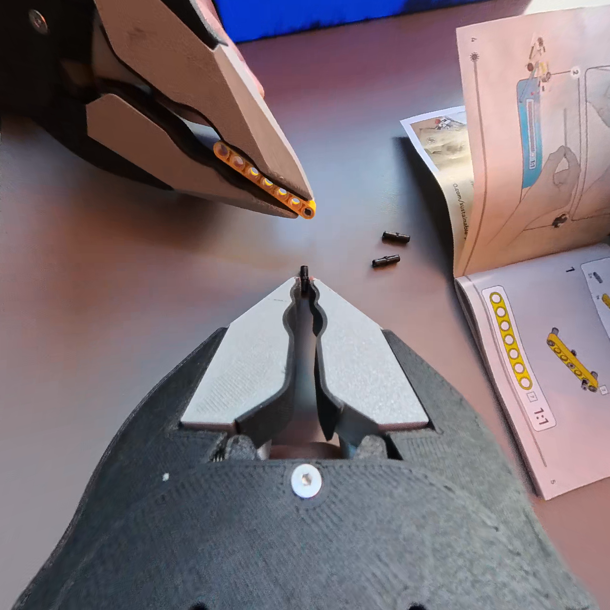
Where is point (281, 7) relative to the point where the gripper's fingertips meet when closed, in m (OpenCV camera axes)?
(-0.016, -0.196, 0.028)

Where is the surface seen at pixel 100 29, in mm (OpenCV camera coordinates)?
(-79, -107, 100)

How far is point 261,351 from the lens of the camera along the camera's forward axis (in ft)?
0.28

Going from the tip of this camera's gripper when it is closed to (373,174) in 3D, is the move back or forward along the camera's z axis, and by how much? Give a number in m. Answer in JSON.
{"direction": "forward", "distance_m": 0.021}

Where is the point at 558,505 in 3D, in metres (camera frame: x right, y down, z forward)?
(0.129, 0.102, 0.130)

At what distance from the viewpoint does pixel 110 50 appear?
0.315 ft

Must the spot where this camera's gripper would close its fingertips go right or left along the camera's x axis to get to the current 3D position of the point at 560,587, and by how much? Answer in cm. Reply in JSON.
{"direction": "right", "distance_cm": 4.1}

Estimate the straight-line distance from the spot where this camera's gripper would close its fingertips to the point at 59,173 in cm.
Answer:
17.8

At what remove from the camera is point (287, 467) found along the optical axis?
0.170ft

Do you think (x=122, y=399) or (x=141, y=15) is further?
(x=122, y=399)

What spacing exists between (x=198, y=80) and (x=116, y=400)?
15.5 cm

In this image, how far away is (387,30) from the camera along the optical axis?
0.670 feet

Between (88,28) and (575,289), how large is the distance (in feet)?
0.87

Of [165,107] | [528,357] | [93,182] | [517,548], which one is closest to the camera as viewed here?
[517,548]

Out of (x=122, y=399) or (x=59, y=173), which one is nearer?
(x=122, y=399)

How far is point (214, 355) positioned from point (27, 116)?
0.471ft

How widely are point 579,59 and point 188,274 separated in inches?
8.89

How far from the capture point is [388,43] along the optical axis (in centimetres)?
20.1

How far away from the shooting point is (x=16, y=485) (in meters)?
0.13

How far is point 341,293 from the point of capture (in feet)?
0.51

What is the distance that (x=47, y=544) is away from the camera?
0.402 feet

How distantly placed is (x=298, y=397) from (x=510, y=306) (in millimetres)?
131

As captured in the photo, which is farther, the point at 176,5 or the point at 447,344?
the point at 447,344

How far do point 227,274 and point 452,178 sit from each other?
0.14 metres

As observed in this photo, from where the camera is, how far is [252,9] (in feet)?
0.58

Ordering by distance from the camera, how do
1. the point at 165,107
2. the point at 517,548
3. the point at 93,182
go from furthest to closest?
the point at 93,182
the point at 165,107
the point at 517,548

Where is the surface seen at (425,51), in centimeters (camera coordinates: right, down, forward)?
(9.4, -19.8, 20.0)
